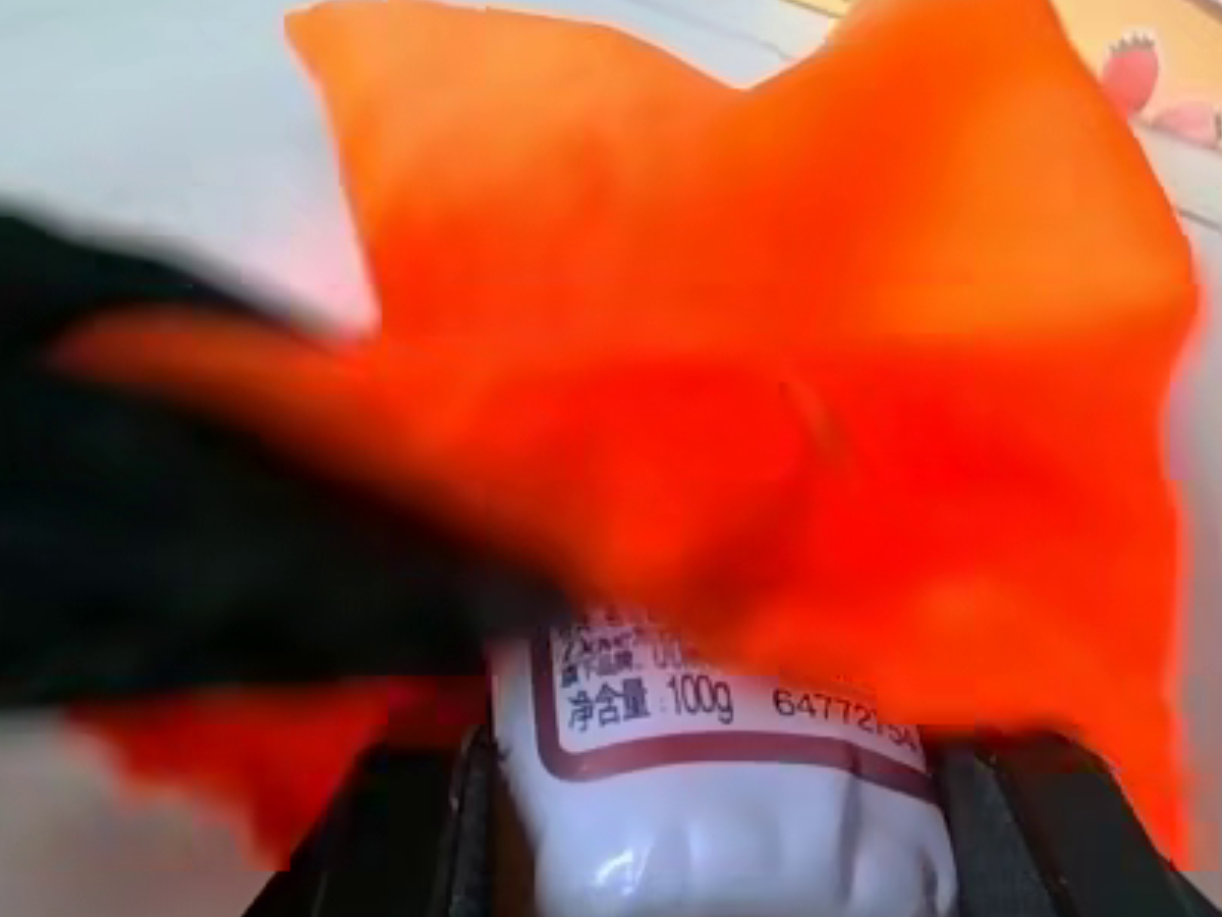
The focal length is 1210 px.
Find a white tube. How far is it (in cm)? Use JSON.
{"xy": [722, 875], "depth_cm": 6.9}
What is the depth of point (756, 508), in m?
0.08
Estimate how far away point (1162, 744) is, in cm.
9.5
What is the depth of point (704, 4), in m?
0.32
